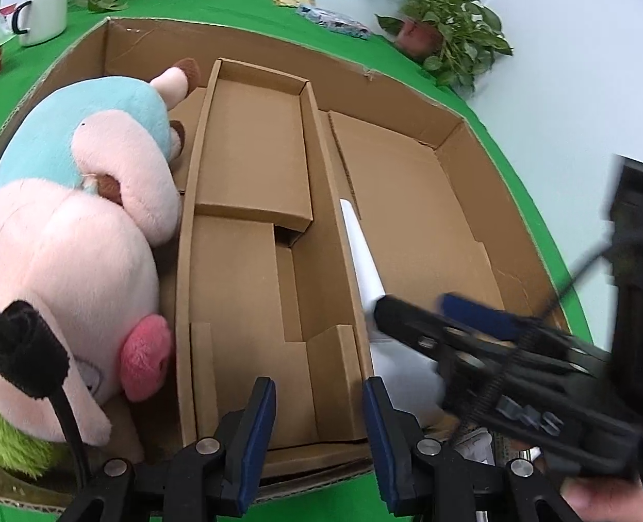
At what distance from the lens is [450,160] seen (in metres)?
0.405

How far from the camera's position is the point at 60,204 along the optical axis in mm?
81

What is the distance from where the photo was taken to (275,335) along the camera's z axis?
157 millimetres

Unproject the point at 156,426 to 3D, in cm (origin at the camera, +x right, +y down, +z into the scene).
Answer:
(-7.9, 7.6, 11.9)

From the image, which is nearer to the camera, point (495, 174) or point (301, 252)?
point (301, 252)

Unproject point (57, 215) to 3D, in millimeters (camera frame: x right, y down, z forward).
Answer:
(-87, -18, 77)

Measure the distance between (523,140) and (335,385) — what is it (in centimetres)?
88.6

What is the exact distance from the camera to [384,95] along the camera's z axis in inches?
13.56

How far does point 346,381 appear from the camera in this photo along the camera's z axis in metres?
0.132

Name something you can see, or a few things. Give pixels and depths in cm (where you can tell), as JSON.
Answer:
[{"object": "white mug", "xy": [42, 14]}, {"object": "narrow cardboard insert", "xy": [259, 235], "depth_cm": 18.2}]

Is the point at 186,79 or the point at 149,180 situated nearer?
the point at 149,180

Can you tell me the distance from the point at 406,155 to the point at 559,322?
270 millimetres

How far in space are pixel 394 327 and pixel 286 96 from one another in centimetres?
21.5

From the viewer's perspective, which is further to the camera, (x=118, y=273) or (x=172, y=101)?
(x=172, y=101)

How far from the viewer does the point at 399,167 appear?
1.180 feet

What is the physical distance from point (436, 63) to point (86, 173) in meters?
0.963

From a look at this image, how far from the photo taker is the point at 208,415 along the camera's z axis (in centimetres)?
10.1

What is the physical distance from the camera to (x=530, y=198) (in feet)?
2.209
